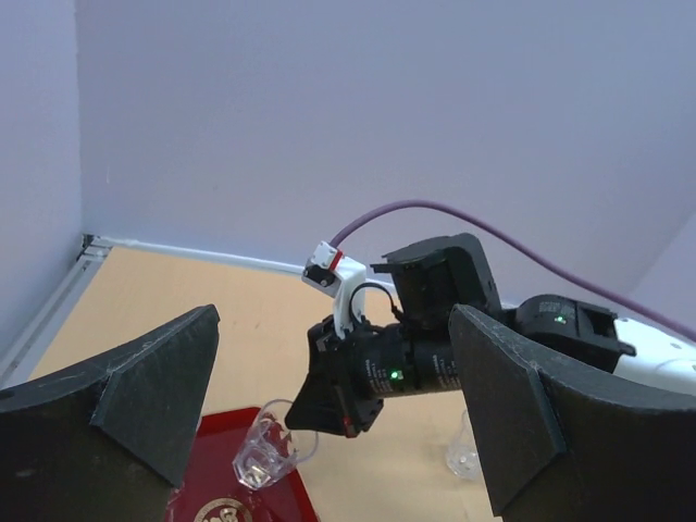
Prompt: The tray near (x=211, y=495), left of the hand or right of it? Reply in plain English.
Response: The lateral correction needed for the tray is to the left.

Prompt: I'd like the distance from the camera to the tray. Reply in plain English.
Response: The picture puts the tray at a depth of 16.4 inches.

